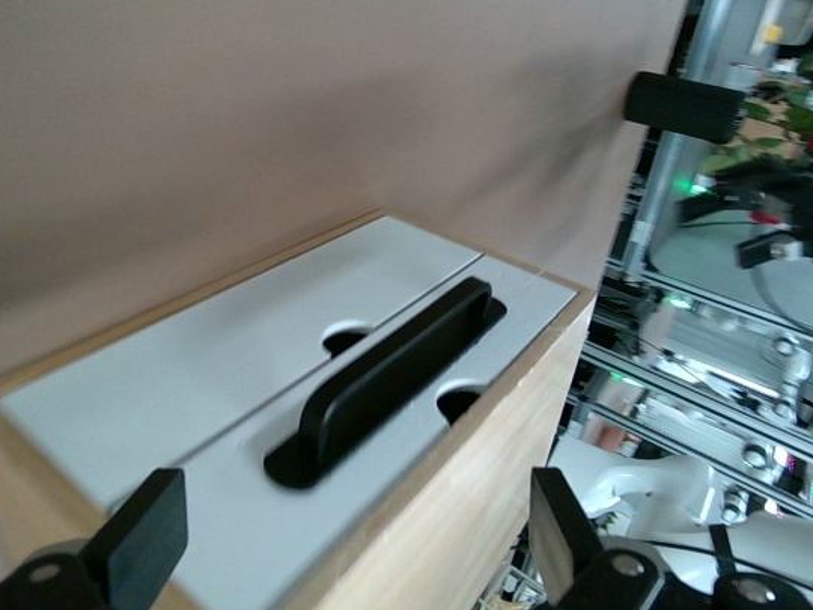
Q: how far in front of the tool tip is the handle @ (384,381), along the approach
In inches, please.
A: 5.2 in.
